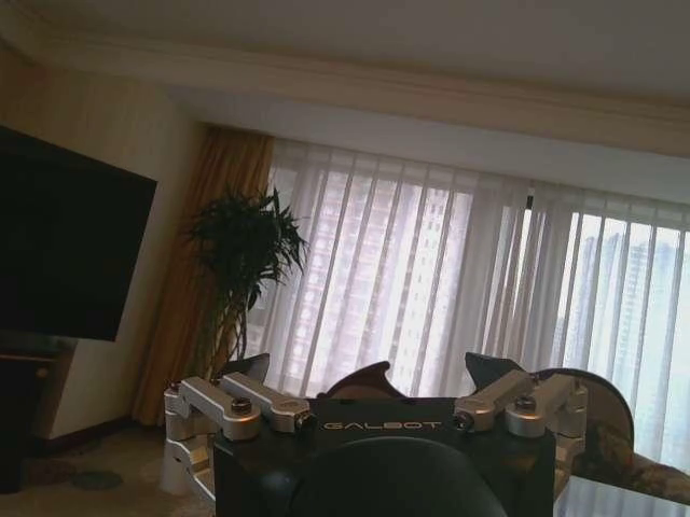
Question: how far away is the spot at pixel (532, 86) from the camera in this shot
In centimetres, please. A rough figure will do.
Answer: 218 centimetres

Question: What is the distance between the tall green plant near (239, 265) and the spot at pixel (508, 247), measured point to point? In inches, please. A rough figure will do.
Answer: 74 inches

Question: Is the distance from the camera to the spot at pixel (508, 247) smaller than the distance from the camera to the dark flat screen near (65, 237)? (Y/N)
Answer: N

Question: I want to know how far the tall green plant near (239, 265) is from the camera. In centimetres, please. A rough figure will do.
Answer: 237 centimetres

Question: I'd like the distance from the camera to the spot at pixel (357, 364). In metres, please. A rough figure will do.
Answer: 2.97 metres

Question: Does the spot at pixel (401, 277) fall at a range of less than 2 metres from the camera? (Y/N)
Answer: N

